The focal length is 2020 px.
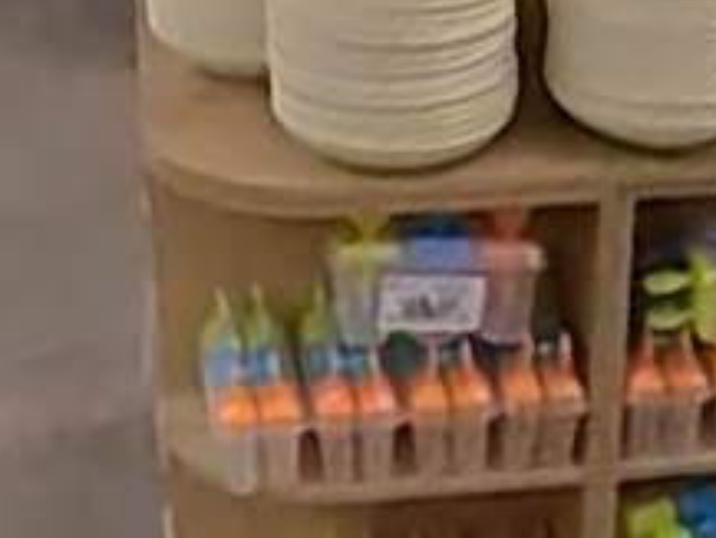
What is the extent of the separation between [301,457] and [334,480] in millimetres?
56

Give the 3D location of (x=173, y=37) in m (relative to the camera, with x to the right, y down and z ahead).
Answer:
(-0.180, -0.226, 2.020)

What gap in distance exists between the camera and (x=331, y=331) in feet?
6.413

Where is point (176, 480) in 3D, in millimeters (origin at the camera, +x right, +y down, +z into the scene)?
(-215, 251, 2420)

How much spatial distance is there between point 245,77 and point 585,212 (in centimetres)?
35.9

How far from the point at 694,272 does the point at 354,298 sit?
0.328 meters

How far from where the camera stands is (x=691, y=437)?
200.7 cm

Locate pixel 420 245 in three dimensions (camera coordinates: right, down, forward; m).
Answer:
(0.059, -0.022, 1.907)

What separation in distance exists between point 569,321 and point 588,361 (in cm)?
5.3

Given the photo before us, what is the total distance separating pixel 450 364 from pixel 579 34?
347mm

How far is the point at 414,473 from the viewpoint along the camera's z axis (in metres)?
2.016

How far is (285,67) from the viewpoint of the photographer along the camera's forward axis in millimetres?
1901

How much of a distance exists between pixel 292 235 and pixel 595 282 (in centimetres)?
29.2

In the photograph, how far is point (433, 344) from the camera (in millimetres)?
1919

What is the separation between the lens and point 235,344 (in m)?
1.999

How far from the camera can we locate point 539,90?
182.2 cm

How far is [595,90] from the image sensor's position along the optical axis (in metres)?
1.791

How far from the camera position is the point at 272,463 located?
6.576 feet
